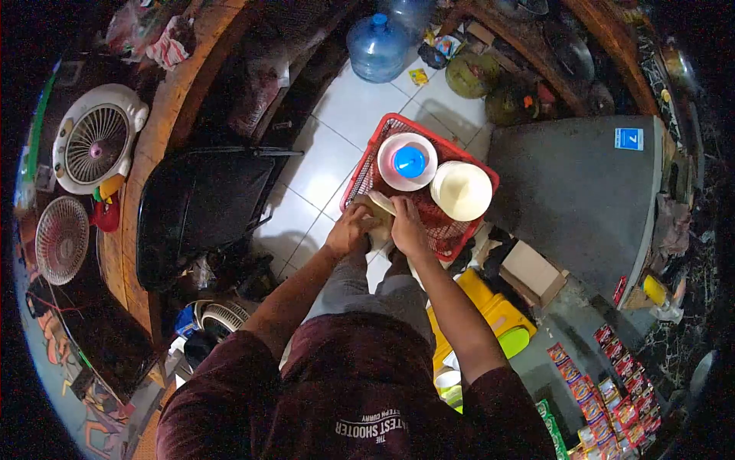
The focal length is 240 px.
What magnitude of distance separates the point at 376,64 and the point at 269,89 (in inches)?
20.56

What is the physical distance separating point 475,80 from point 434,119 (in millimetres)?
331

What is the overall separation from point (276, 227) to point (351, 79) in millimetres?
968

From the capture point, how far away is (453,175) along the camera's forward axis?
1.832ft

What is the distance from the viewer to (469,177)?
0.557 meters

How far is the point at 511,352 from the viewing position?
1.077 m

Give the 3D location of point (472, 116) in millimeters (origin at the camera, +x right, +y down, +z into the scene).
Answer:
(549, -675, 1108)

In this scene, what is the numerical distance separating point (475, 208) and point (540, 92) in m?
0.903

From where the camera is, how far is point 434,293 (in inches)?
16.31

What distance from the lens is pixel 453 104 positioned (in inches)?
43.30

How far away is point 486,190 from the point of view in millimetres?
556

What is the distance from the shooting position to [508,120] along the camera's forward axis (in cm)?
99.6

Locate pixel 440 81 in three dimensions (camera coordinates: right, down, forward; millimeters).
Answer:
(366, -853, 1048)

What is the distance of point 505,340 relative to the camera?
1049 millimetres

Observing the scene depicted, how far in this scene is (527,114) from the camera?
0.907 m

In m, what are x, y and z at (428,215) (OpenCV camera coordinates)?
(0.184, -0.073, 0.780)
